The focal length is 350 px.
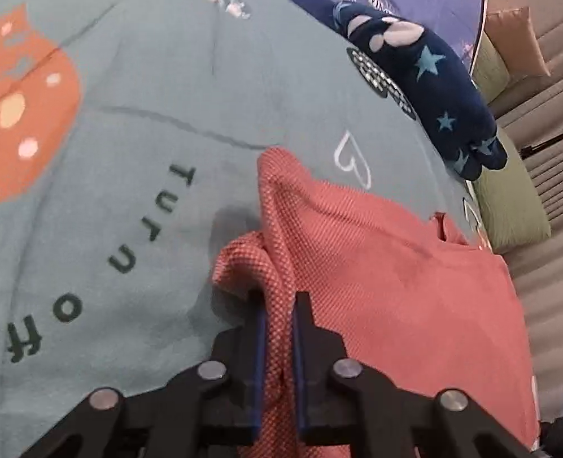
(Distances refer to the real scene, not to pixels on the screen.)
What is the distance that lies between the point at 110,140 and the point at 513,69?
66.30 inches

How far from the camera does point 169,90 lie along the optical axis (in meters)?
0.155

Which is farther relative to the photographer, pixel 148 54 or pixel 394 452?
pixel 148 54

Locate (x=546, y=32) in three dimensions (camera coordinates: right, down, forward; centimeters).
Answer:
(135.2, -97.1, 115.8)

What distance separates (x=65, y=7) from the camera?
0.467 feet

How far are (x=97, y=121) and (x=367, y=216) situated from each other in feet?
0.446

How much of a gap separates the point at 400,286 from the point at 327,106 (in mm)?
147

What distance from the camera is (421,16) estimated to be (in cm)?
83.3

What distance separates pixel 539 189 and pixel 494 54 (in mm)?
592

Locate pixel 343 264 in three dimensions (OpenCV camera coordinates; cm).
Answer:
(2.7, 1.6, 15.2)

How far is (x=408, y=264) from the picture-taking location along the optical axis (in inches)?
7.70

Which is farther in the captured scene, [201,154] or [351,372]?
[201,154]

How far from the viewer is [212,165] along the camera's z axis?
154mm

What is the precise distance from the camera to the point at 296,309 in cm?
10.9

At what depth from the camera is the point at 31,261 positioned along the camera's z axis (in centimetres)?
9.1

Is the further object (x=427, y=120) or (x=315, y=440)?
(x=427, y=120)

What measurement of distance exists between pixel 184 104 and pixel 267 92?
6.7 cm

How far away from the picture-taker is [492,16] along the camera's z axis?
1.042 metres

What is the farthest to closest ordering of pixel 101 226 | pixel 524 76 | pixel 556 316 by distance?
pixel 524 76
pixel 556 316
pixel 101 226

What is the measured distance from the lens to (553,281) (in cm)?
107.2

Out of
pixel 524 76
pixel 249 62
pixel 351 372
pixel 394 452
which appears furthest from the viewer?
pixel 524 76

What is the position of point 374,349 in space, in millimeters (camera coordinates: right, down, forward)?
(43, 56, 150)

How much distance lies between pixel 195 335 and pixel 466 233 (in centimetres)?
36.8
